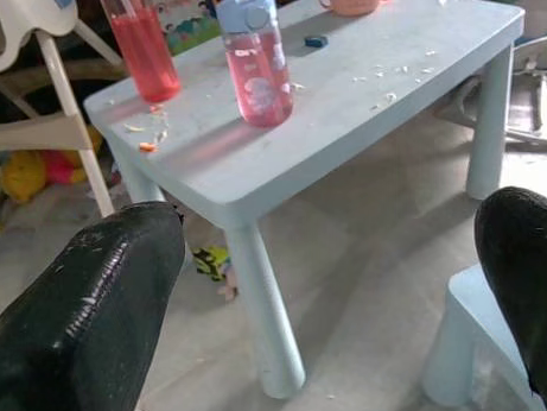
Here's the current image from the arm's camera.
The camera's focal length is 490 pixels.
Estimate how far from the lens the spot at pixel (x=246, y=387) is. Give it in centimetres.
91.4

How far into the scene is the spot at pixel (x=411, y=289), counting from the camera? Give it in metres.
0.992

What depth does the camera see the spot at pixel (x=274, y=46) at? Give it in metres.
0.650

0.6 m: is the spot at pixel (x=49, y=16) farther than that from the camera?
yes

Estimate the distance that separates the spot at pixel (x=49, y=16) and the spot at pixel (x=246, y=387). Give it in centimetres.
90.0

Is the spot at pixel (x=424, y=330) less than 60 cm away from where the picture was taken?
no

